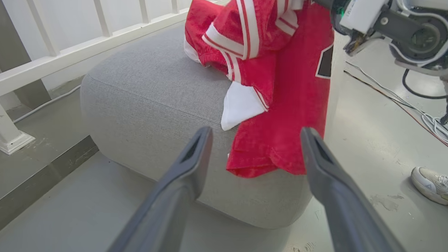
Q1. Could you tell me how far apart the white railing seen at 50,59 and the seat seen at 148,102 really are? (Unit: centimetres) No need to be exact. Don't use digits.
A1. forty-five centimetres

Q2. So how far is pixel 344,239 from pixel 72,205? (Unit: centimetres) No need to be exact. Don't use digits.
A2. seventy-one centimetres

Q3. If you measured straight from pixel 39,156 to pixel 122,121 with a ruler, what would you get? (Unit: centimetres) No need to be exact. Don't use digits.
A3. thirty-four centimetres

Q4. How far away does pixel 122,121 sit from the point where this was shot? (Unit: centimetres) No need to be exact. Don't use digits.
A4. forty-six centimetres

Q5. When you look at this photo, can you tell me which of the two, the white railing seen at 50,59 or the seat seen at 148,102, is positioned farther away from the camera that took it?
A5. the white railing

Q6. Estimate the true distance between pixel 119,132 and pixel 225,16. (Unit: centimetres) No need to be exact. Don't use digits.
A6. thirty-six centimetres

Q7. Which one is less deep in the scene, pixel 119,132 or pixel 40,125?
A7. pixel 119,132

